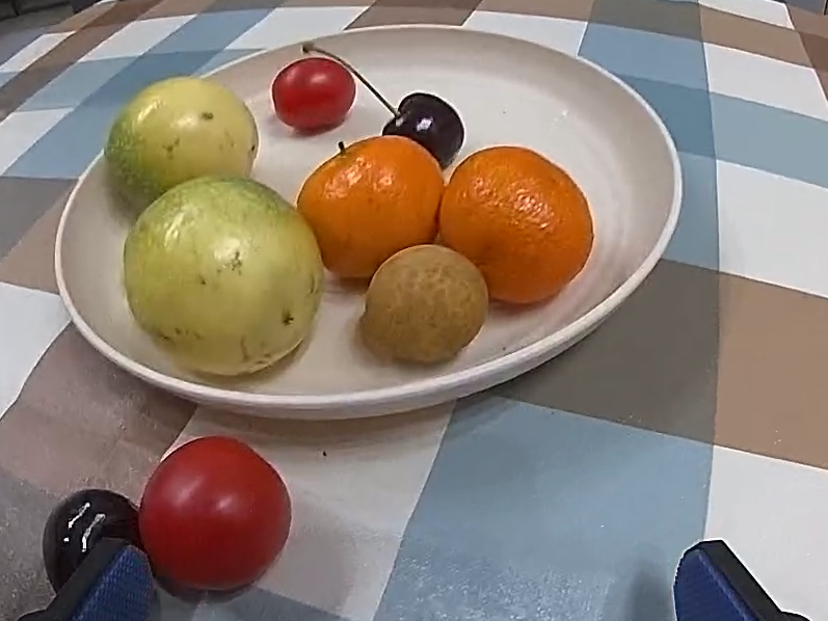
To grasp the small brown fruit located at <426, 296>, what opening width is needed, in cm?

About 2.8 cm.

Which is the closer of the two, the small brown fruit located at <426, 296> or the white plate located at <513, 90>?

The small brown fruit.

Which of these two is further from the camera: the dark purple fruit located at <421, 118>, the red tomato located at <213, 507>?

The dark purple fruit.

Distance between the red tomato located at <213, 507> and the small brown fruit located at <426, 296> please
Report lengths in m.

About 0.066 m.

